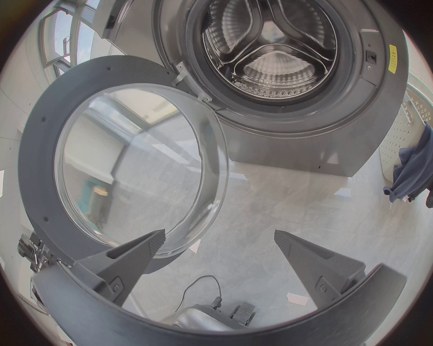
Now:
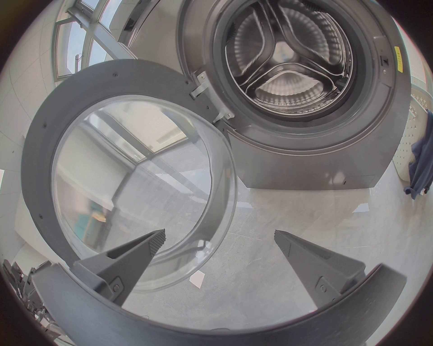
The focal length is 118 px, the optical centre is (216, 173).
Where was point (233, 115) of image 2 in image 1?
[210, 98]
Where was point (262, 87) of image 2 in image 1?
[250, 64]
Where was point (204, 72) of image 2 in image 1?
[182, 62]
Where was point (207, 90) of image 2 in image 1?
[186, 78]
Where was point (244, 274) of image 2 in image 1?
[223, 235]
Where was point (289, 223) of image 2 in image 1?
[264, 195]
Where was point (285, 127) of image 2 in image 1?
[258, 111]
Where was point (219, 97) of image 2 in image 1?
[196, 84]
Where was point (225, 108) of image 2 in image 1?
[203, 93]
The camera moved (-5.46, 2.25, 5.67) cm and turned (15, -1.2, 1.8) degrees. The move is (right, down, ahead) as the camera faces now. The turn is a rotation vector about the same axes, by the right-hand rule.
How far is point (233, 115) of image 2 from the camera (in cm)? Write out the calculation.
Same point in image 1: (210, 98)
Lens distortion: too large to triangulate
Depth by eye: about 26.6 cm
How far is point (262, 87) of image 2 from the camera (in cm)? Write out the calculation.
Same point in image 1: (250, 64)
Lens distortion: too large to triangulate
Depth by eye: about 40.2 cm
